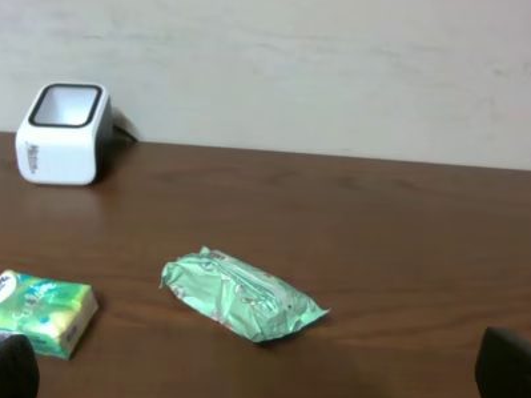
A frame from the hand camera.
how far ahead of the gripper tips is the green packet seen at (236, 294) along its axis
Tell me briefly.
18.4 centimeters or so.
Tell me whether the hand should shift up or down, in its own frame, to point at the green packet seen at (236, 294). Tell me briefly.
Go down.
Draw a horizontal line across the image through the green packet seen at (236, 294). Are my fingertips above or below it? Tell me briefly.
The fingertips appear below the green packet seen at (236, 294) in the image.
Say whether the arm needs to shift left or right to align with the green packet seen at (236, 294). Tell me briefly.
Going by the photo, left.
